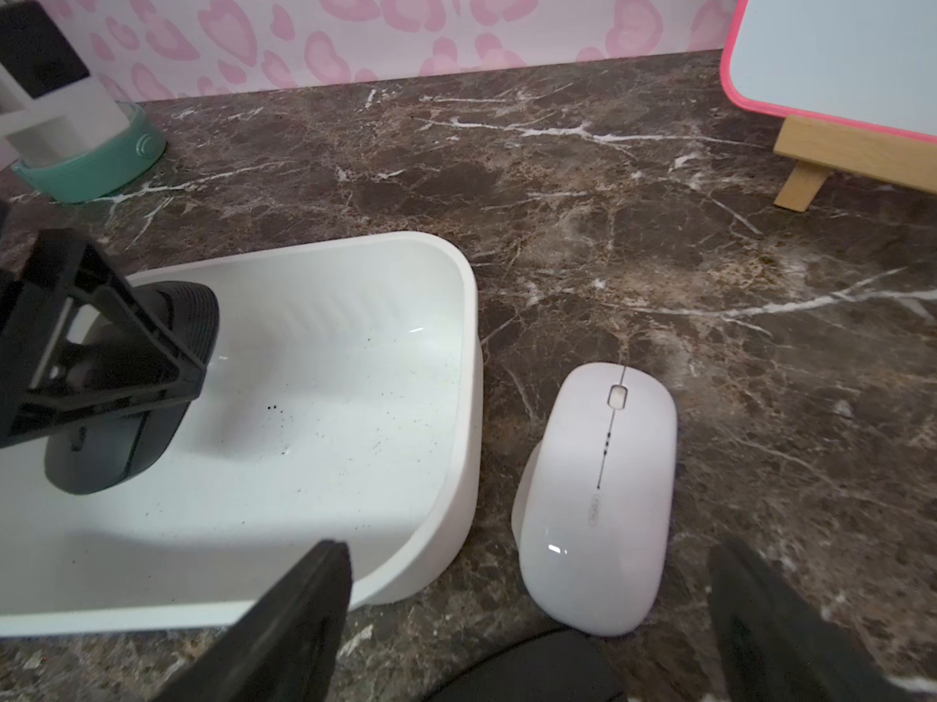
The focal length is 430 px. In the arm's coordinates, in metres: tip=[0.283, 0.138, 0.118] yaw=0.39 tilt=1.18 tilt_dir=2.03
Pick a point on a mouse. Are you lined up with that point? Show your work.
Mouse: at (593, 500)
Spot straight below the gripper: (564, 626)
Error right in the picture ≈ 0.014 m
Error up in the picture ≈ 0.037 m
Picture right, in the arm's axes = (cos(yaw), sin(yaw)) = (cos(0.39), sin(0.39)) = (0.925, 0.380)
Picture up, in the arm's axes = (-sin(yaw), cos(yaw)) = (-0.380, 0.925)
Move = error right * picture right + error up * picture up = 0.014 * (0.925, 0.380) + 0.037 * (-0.380, 0.925) = (-0.001, 0.040) m
New position = tip + move = (0.283, 0.138) + (-0.001, 0.040) = (0.282, 0.178) m
Distance to move = sqrt((-0.001)^2 + 0.040^2) = 0.040 m
Lined up (within 0.02 m)? 0.040 >= 0.02, so no
